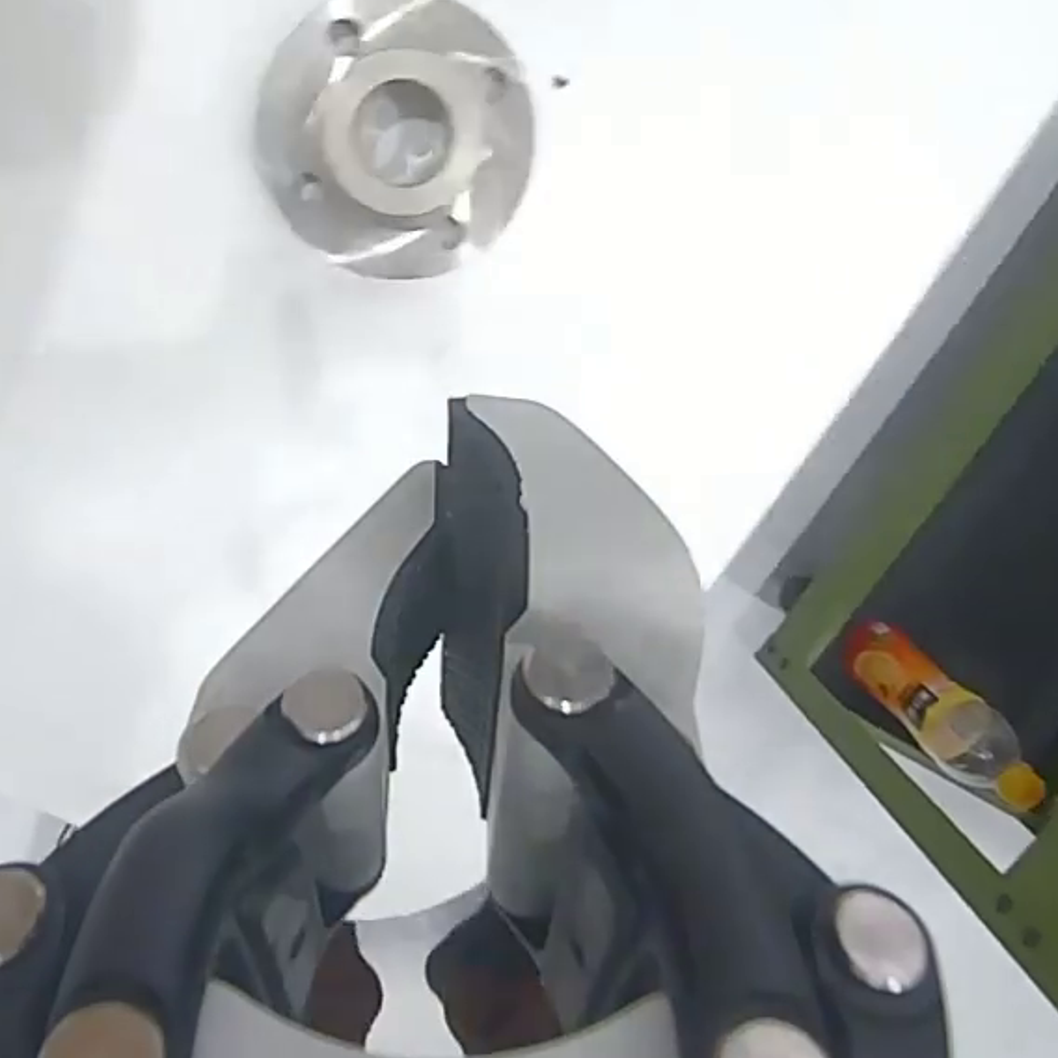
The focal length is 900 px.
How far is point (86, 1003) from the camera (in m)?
0.060
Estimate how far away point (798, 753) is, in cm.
97.9
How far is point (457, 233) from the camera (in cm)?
18.8
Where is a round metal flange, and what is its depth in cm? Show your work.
Position in the image: (395, 110)
Edge pixels: (257, 118), (531, 143)
Span in pixels = √((531 − 257)² + (143 − 118)²) = 275 px
True span ≈ 5.6 cm
Distance = focal length × true span / span in pixels = 900 × 5.6 / 275 = 18.3 cm
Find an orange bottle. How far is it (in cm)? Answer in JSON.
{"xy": [950, 725], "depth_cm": 73.1}
